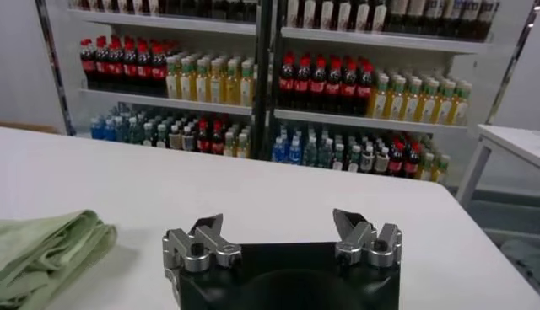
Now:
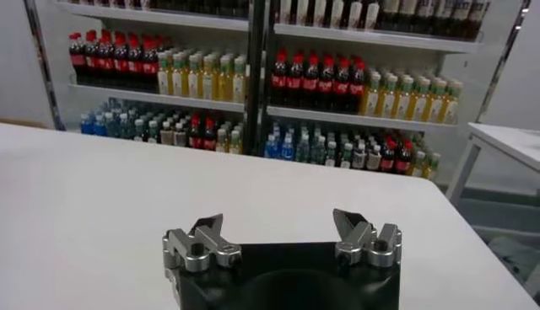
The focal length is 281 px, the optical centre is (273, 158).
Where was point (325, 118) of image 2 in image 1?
[332, 120]
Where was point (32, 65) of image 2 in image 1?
[44, 70]
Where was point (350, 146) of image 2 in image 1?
[358, 149]
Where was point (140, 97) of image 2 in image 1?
[149, 101]
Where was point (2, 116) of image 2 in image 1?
[16, 121]
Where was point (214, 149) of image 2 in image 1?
[222, 152]
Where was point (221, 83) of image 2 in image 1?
[228, 87]
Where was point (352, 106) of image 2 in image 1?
[359, 108]
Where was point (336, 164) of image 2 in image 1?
[343, 167]
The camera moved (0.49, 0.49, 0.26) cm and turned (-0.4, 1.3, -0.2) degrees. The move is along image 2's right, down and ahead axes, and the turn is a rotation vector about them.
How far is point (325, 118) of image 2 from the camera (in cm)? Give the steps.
In image 1: (332, 120)
Lens distortion: small
Without the rotation = (332, 120) rotated by (0.4, -1.3, 0.2) degrees = (326, 118)
Shift in x = 326 − 325 = 1 px, too small to triangulate
Depth ≈ 130.8 cm
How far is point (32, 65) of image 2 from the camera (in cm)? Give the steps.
In image 1: (44, 70)
Lens distortion: small
Without the rotation = (44, 70) rotated by (0.4, -1.3, 0.2) degrees = (33, 65)
Shift in x = 33 − 32 = 1 px, too small to triangulate
Depth ≈ 201.6 cm
